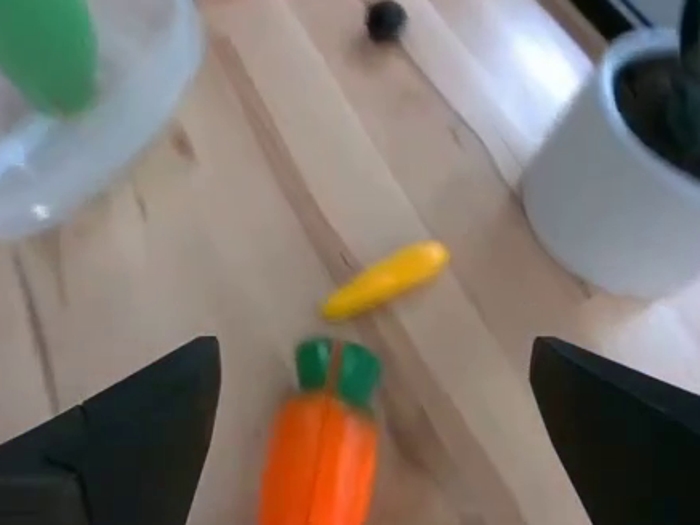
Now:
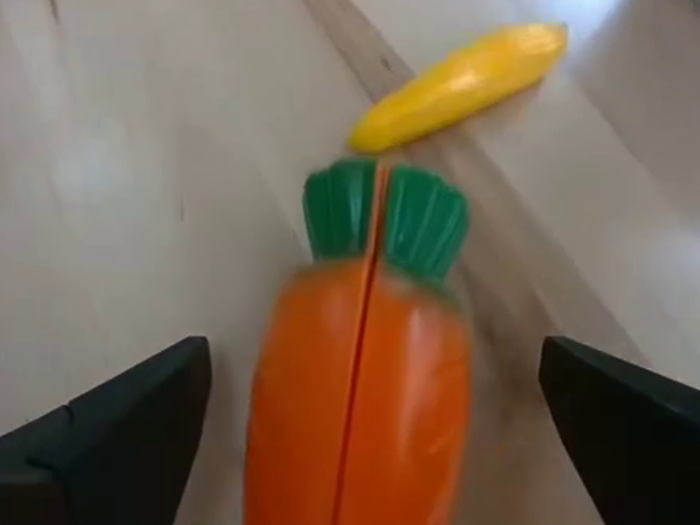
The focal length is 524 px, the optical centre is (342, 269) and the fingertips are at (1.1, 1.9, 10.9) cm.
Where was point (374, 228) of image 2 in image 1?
[330, 375]
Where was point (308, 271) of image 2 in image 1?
[296, 395]
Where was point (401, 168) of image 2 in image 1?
[347, 343]
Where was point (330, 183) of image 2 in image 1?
[311, 351]
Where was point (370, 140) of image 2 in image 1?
[334, 313]
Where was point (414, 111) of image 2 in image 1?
[359, 298]
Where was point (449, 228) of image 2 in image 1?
[371, 376]
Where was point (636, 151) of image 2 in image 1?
[487, 322]
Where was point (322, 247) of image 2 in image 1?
[303, 383]
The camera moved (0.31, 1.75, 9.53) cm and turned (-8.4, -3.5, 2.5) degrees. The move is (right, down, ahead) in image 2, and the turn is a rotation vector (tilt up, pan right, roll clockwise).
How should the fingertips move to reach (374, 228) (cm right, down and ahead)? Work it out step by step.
Same point in image 1: (330, 375)
Lens distortion: small
Corrected for the turn = (330, 375) rotated by (8.4, 3.5, -2.5) degrees = (365, 297)
Shift in y = 297 - 228 = 69 px
Pixels from centre = 297 - 269 = 28 px
Depth = (focal length × move down - pixels from centre × move ahead) / shift = (524 × 1.75 - 28 × 9.53) / 69 = (917 - 266.84) / 69 = 650.16 / 69 = 9.4 cm
Right of the camera = (x - centre x) × depth / focal length = (374 - 342) × 9.4 / 524 = 0.6 cm
Down from the camera = (y - centre y) × depth / focal length = (228 - 269) × 9.4 / 524 = -0.7 cm
Offset = (right, down, depth) - fingertips = (0.6, -0.7, 9.4) - (1.1, 1.9, 10.9) = (-0.5, -2.6, -1.5) cm
If I closed now, would that point be between the fingertips? no
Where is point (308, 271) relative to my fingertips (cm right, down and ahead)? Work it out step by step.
Same point in image 1: (296, 395)
Lens distortion: small
Corrected for the turn = (296, 395) rotated by (8.4, 3.5, -2.5) degrees = (333, 317)
Shift in y = 317 - 271 = 46 px
Pixels from centre = 317 - 269 = 48 px
Depth = (focal length × move down - pixels from centre × move ahead) / shift = (524 × 1.75 - 48 × 9.53) / 46 = (917 - 457.44) / 46 = 459.56 / 46 = 10.0 cm
Right of the camera = (x - centre x) × depth / focal length = (308 - 342) × 10.0 / 524 = -0.6 cm
Down from the camera = (y - centre y) × depth / focal length = (271 - 269) × 10.0 / 524 = 0.0 cm
Offset = (right, down, depth) - fingertips = (-0.6, 0.0, 10.0) - (1.1, 1.9, 10.9) = (-1.7, -1.9, -0.9) cm
If I closed now, would that point be between the fingertips? no
